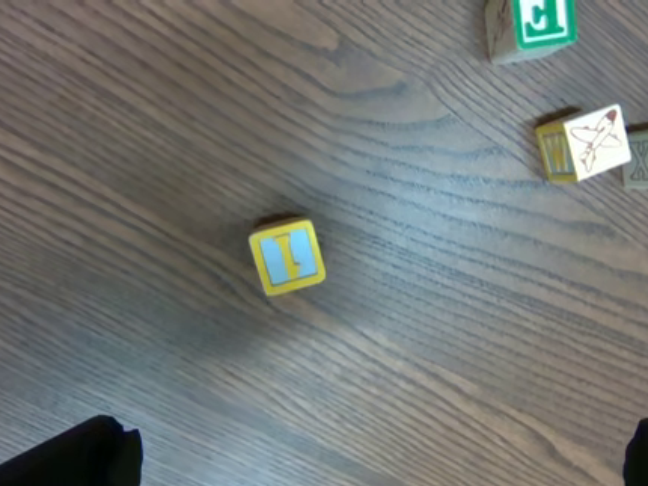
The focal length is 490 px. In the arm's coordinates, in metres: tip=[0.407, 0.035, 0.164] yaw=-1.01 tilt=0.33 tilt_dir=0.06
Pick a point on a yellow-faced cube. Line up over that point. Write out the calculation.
Yellow-faced cube: pixel (284, 246)
Where the gripper would land: (312, 284)
Gap right in the image ≈ -0.014 m
Gap up in the image ≈ 0.023 m
Image right, in the arm's axes = (cos(yaw), sin(yaw)) = (cos(-1.01), sin(-1.01)) = (0.532, -0.847)
Image up, in the arm's axes = (-sin(yaw), cos(yaw)) = (0.847, 0.532)
Move = gap right * image right + gap up * image up = -0.014 * (0.532, -0.847) + 0.023 * (0.847, 0.532) = (0.012, 0.024) m
Goal = tip + move = (0.407, 0.035) + (0.012, 0.024) = (0.419, 0.059) m
Distance to move = sqrt(0.012^2 + 0.024^2) = 0.027 m
Lined up to begin with (within 0.02 m)? 0.027 >= 0.02, so no
